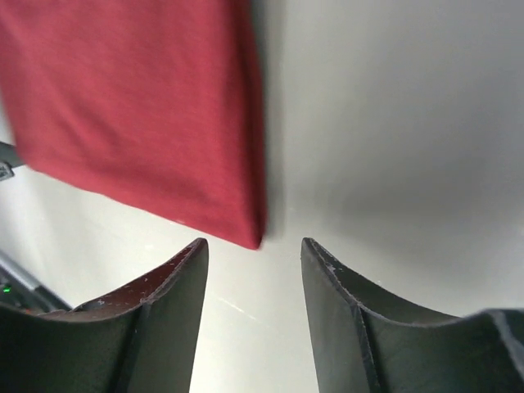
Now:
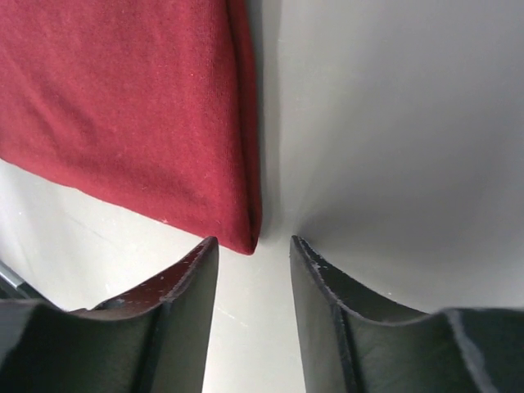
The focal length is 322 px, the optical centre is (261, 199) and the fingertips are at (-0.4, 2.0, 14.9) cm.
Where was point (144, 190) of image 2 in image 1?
[162, 193]
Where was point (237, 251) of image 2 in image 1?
[245, 246]
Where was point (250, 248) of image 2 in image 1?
[258, 243]
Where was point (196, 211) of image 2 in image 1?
[209, 212]
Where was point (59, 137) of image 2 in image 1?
[86, 147]
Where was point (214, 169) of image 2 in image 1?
[226, 174]
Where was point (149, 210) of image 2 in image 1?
[166, 212]
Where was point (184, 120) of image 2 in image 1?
[200, 133]
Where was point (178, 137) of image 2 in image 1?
[195, 147]
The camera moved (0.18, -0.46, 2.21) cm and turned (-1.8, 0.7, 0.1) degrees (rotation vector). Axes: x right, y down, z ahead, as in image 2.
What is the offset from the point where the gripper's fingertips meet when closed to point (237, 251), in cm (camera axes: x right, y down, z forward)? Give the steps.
In image 1: (245, 246)
Lens distortion: small
Corrected for the turn = (245, 246) rotated by (1.8, -0.7, -0.1) degrees = (241, 236)
Disparity in y = 236 - 251 = -15 px
Pixels from centre = 236 - 199 = 37 px
Depth = (focal length · move down - pixels from centre · move ahead) / disparity = (322 · (-0.46) - 37 · 2.21) / (-15) = (-148.12 - 81.77) / (-15) = -229.89 / (-15) = 15.3 cm
Right of the camera = (x - centre x) · depth / focal length = (237 - 261) · 15.3 / 322 = -1.1 cm
Down from the camera = (y - centre y) · depth / focal length = (251 - 199) · 15.3 / 322 = 2.5 cm
Offset = (right, down, depth) - fingertips = (-1.1, 2.5, 15.3) - (-0.4, 2.0, 14.9) = (-0.7, 0.5, 0.4) cm
Between the fingers? yes
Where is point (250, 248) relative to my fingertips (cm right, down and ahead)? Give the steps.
In image 1: (258, 243)
Lens distortion: small
Corrected for the turn = (258, 243) rotated by (1.8, -0.7, -0.1) degrees = (254, 233)
Disparity in y = 233 - 248 = -15 px
Pixels from centre = 233 - 199 = 34 px
Depth = (focal length · move down - pixels from centre · move ahead) / disparity = (322 · (-0.46) - 34 · 2.21) / (-15) = (-148.12 - 75.14) / (-15) = -223.26 / (-15) = 14.9 cm
Right of the camera = (x - centre x) · depth / focal length = (250 - 261) · 14.9 / 322 = -0.5 cm
Down from the camera = (y - centre y) · depth / focal length = (248 - 199) · 14.9 / 322 = 2.3 cm
Offset = (right, down, depth) - fingertips = (-0.5, 2.3, 14.9) - (-0.4, 2.0, 14.9) = (-0.1, 0.3, 0.0) cm
Between the fingers? yes
